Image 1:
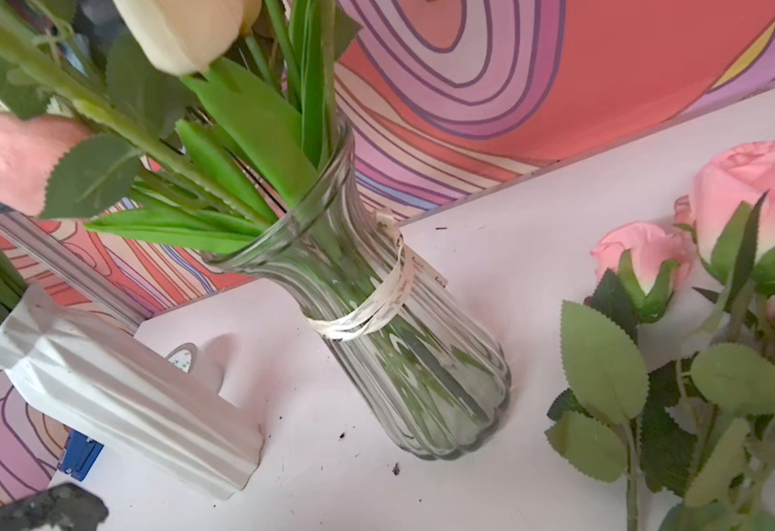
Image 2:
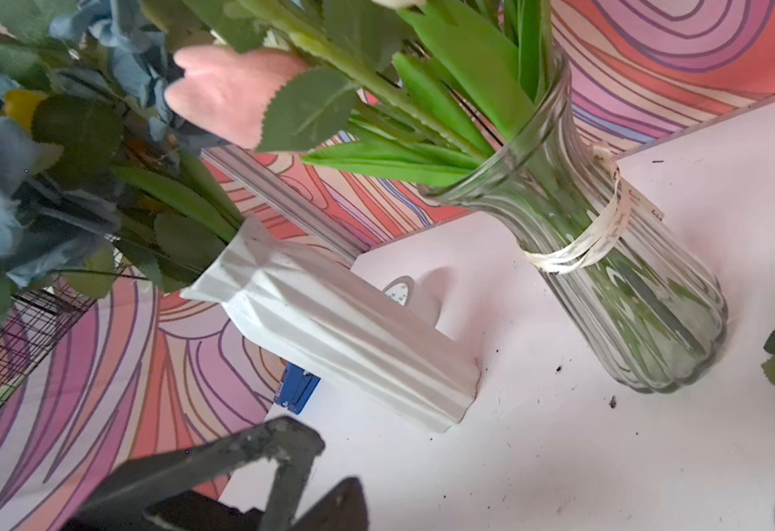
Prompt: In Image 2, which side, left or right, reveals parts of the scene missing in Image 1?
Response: left

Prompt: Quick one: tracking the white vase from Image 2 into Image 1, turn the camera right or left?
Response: left

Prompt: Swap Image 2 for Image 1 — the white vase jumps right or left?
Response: left

